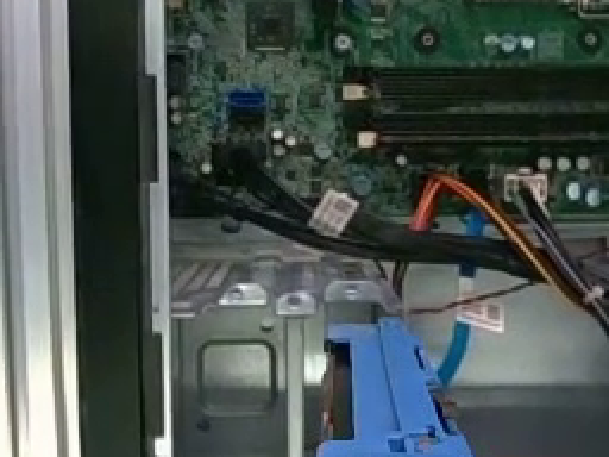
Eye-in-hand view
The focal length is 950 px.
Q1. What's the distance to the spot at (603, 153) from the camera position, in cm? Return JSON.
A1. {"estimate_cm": 42.8}

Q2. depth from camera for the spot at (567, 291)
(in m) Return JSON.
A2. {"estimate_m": 0.384}

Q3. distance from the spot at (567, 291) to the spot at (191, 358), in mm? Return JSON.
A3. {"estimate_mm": 180}

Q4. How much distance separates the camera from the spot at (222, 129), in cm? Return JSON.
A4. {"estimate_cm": 42.8}

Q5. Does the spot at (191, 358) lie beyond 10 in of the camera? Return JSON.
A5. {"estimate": true}

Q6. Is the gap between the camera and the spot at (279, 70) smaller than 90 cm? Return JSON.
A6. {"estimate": true}

